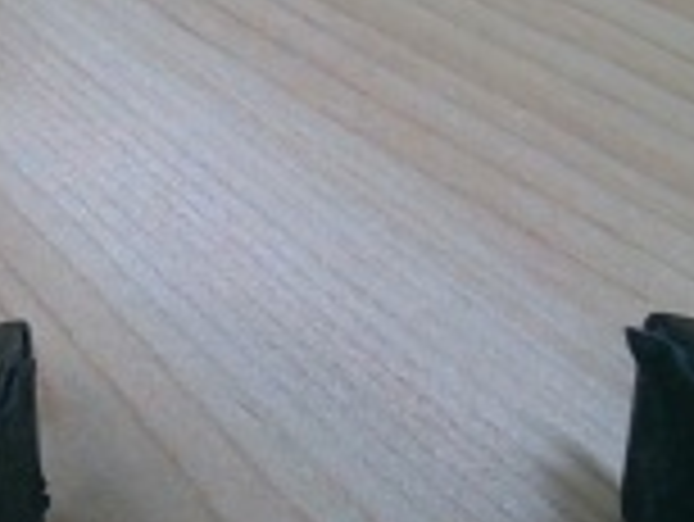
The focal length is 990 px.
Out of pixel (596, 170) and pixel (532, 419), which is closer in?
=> Between pixel (596, 170) and pixel (532, 419), the one that comes first in depth is pixel (532, 419).
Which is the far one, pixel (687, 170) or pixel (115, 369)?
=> Ranking pixel (687, 170) and pixel (115, 369) by depth, the farther comes out as pixel (687, 170).
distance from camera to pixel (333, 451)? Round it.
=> The z-distance from the camera to pixel (333, 451) is 11 cm.
